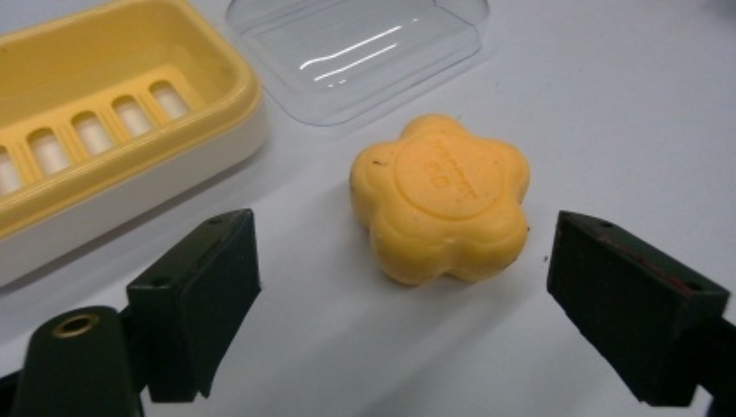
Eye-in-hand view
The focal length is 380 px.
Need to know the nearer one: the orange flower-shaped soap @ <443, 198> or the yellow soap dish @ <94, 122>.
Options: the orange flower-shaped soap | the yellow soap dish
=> the orange flower-shaped soap
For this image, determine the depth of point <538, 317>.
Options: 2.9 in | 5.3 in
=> 5.3 in
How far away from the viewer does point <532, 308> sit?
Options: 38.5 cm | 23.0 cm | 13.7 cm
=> 13.7 cm
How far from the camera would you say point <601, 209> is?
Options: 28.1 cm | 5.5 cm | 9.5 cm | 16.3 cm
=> 16.3 cm
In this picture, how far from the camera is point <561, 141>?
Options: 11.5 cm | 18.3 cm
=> 18.3 cm
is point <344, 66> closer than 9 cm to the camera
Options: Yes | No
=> No
